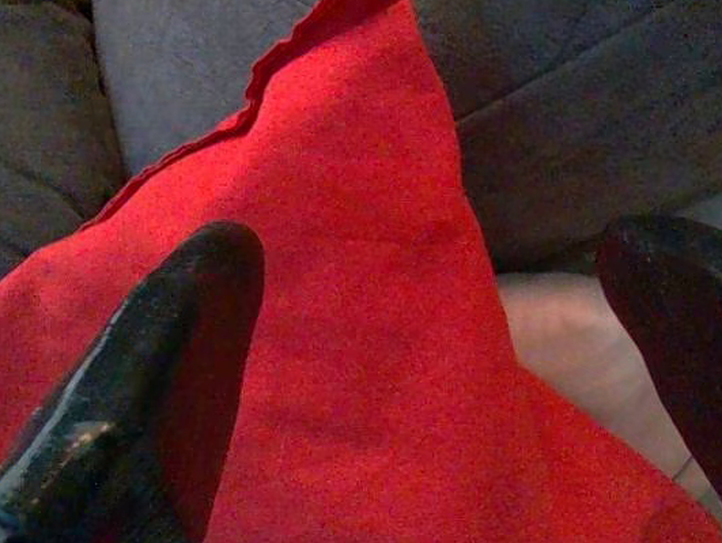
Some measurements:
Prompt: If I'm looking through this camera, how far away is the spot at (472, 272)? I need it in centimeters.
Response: 15.5

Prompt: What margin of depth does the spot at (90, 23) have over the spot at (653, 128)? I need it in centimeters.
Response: 15.3

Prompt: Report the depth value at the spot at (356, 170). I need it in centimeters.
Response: 14.5

